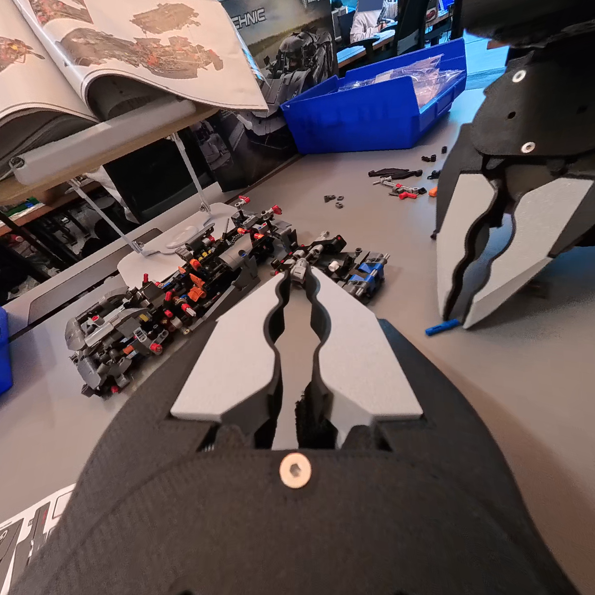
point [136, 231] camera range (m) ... 0.56
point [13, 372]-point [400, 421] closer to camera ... point [400, 421]
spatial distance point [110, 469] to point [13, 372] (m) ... 0.42
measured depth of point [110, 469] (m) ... 0.05
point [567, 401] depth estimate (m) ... 0.14
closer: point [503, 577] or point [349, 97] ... point [503, 577]
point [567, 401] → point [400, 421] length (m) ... 0.15
